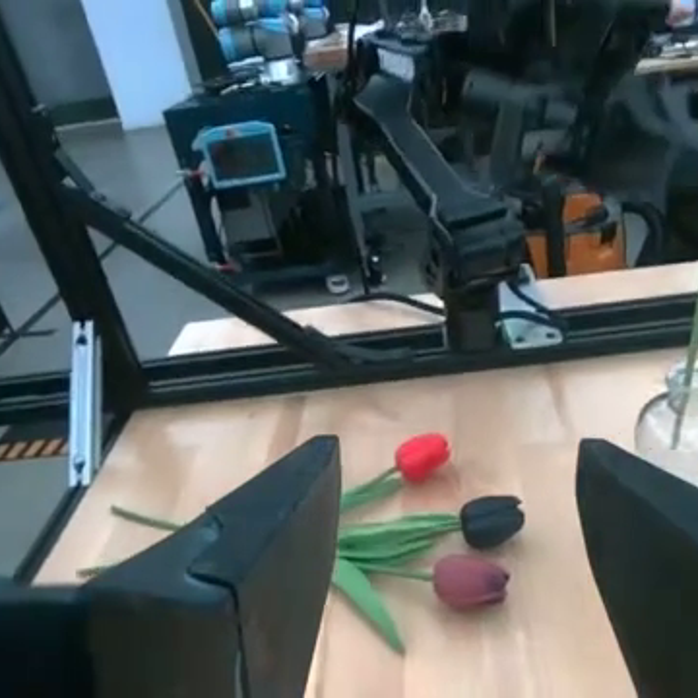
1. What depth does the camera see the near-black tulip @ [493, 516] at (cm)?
41.7
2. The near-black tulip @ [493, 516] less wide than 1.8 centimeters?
No
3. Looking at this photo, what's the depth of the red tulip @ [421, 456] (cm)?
48.3
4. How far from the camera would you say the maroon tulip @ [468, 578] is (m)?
0.386
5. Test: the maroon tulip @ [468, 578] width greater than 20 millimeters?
Yes
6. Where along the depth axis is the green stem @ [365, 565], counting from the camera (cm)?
42.3
